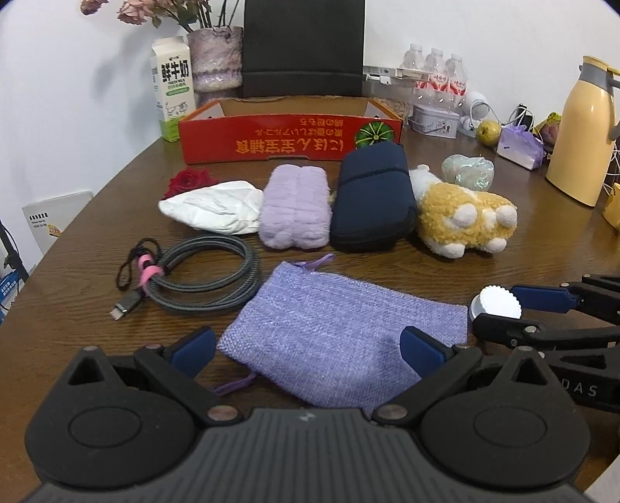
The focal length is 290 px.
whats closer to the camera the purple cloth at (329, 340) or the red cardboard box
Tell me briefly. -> the purple cloth
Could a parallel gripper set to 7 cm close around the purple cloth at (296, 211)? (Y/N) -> Y
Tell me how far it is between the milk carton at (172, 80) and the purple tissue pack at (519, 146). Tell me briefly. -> 74.9 cm
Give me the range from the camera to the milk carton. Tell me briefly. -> The milk carton sits about 45.2 cm away.
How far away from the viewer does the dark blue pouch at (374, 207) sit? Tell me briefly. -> The camera is 22.3 cm from the dark blue pouch at (374, 207).
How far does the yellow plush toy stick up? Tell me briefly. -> Its top is 5.7 cm up.
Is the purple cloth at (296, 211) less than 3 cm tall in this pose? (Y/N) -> N
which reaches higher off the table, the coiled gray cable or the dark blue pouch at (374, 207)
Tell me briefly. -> The dark blue pouch is taller.
